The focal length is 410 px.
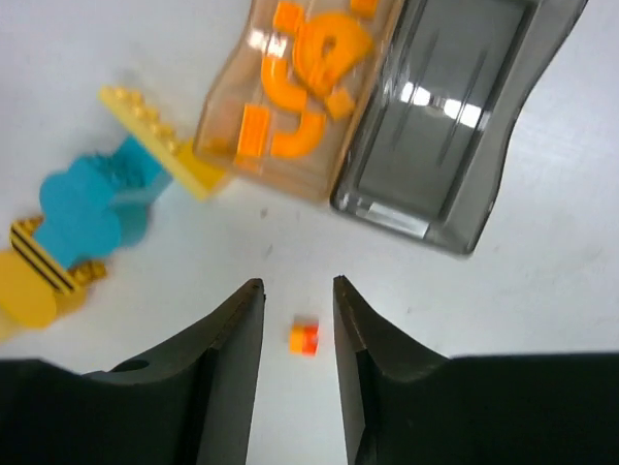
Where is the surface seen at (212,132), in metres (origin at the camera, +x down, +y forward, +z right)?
(-0.066, 0.270, -0.064)

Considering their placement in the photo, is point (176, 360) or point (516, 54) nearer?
point (176, 360)

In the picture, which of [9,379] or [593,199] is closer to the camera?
[9,379]

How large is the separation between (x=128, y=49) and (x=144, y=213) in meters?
0.115

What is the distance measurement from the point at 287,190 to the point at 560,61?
19.0 cm

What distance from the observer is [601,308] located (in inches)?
10.58

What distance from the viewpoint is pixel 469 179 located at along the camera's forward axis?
266 millimetres

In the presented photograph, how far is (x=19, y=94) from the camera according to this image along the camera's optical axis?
0.985 feet

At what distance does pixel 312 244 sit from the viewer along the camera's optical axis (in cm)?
28.9

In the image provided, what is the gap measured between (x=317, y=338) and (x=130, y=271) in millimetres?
152

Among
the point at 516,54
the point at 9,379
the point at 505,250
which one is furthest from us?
the point at 505,250

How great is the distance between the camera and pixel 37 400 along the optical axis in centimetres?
3.4

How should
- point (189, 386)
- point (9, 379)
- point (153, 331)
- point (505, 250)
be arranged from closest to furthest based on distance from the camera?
point (9, 379) < point (189, 386) < point (505, 250) < point (153, 331)

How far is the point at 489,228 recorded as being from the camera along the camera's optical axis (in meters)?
0.270

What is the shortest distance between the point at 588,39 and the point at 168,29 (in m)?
0.267

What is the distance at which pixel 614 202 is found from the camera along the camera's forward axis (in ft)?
0.840

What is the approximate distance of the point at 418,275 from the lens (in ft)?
0.927

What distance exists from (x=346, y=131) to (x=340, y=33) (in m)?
0.060

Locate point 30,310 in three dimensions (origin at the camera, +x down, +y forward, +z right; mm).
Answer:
(54, 279, -192)

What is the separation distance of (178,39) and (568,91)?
10.03 inches

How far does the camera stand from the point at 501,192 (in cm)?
26.5

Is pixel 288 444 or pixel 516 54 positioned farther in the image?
pixel 288 444

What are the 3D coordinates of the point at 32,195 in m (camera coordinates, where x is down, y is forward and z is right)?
(-0.028, 0.314, -0.215)
